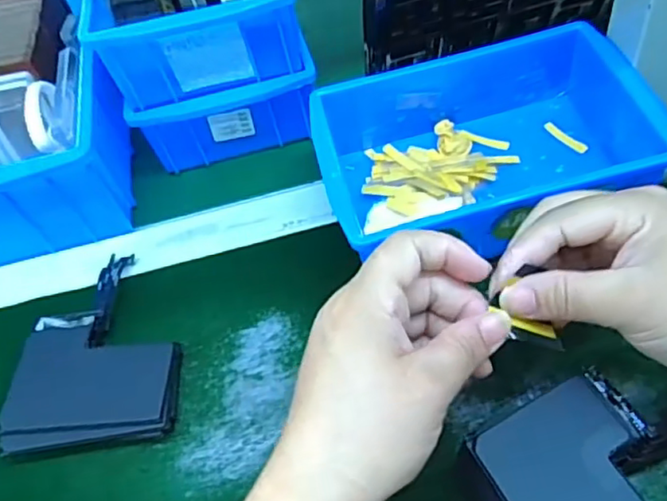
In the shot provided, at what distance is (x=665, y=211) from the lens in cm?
23.2

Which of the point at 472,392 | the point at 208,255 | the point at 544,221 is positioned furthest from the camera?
the point at 208,255

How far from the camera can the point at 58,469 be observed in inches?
13.76

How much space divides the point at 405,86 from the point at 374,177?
67mm

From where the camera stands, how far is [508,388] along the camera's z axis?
33.1 centimetres

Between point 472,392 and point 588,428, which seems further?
point 472,392

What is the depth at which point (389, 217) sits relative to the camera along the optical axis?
0.402m

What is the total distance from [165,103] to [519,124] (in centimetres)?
25.0

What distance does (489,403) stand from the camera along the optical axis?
32.7 cm

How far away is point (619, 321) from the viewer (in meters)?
0.234

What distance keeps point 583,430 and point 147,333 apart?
259mm

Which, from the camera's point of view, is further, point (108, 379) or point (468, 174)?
point (468, 174)

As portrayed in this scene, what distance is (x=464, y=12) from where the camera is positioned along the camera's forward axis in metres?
0.421

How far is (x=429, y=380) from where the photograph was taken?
223 mm

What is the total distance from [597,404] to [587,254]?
7.0cm

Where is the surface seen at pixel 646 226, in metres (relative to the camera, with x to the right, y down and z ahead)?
(0.126, -0.010, 0.235)

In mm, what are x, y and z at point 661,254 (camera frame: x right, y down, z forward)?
(129, 1, 228)

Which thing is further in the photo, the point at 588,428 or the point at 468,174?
the point at 468,174

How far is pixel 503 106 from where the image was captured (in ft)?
1.452

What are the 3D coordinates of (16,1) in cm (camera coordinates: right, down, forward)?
(-28.0, -22.4, 57.8)

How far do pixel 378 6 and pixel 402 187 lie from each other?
114 mm

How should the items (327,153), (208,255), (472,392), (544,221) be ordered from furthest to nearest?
(208,255)
(327,153)
(472,392)
(544,221)

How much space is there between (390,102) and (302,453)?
0.277m
